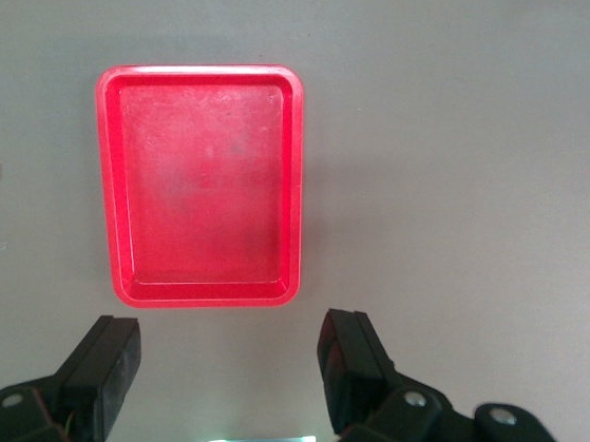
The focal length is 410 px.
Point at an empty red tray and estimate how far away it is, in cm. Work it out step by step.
Location: (204, 186)
Edge pixels: (199, 66), (199, 306)
Span in the image = 306 - 66 = 240 px
Real span ~ 32.8 cm
Distance = focal length * real span / span in the image = 410 * 32.8 / 240 = 56.0 cm
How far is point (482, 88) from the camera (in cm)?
54.9
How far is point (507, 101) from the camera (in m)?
0.55
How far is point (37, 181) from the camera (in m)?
0.57
